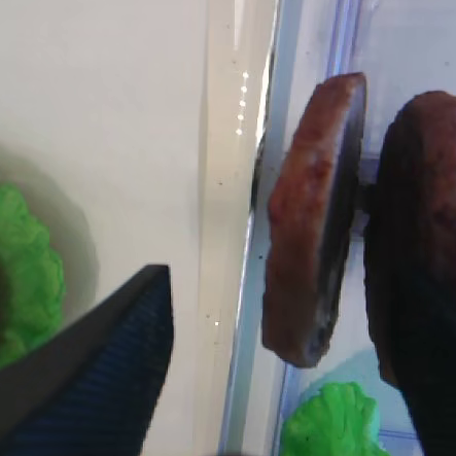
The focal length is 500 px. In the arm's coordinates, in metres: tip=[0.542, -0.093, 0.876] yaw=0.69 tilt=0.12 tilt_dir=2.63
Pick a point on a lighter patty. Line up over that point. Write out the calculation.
Lighter patty: at (307, 252)
Spot straight below the gripper: (280, 297)
Error right in the image ~ 0.006 m
Error up in the image ~ 0.013 m
Image right, in the arm's axes = (cos(yaw), sin(yaw)) = (cos(0.69), sin(0.69)) = (0.771, 0.637)
Image up, in the arm's axes = (-sin(yaw), cos(yaw)) = (-0.637, 0.771)
Move = error right * image right + error up * image up = 0.006 * (0.771, 0.637) + 0.013 * (-0.637, 0.771) = (-0.004, 0.014) m
New position = tip + move = (0.542, -0.093) + (-0.004, 0.014) = (0.538, -0.079) m
Length of the move = sqrt((-0.004)**2 + 0.014**2) = 0.015 m
Lined up before moving (within 0.02 m)? 0.015 < 0.02, so yes
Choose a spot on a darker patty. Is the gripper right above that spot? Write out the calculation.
Darker patty: at (434, 219)
Spot straight below the gripper: (280, 297)
Error right in the image ~ 0.036 m
Error up in the image ~ 0.020 m
Image right, in the arm's axes = (cos(yaw), sin(yaw)) = (cos(0.69), sin(0.69)) = (0.771, 0.637)
Image up, in the arm's axes = (-sin(yaw), cos(yaw)) = (-0.637, 0.771)
Move = error right * image right + error up * image up = 0.036 * (0.771, 0.637) + 0.020 * (-0.637, 0.771) = (0.015, 0.038) m
New position = tip + move = (0.542, -0.093) + (0.015, 0.038) = (0.557, -0.055) m
Length of the move = sqrt(0.015**2 + 0.038**2) = 0.041 m
Lined up (within 0.02 m)? 0.041 >= 0.02, so no
